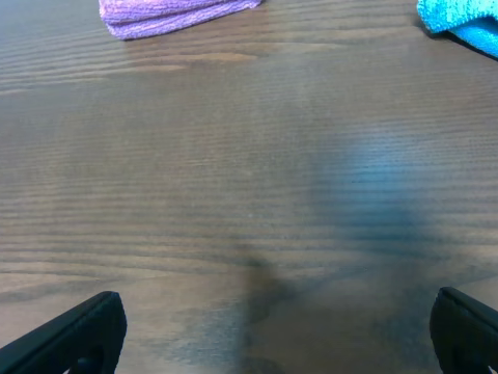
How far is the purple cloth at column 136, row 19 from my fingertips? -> It's 30.2 centimetres.
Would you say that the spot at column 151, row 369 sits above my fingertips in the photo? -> No.
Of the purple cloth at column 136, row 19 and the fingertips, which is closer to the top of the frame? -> The purple cloth at column 136, row 19 is closer to the top edge than the fingertips.
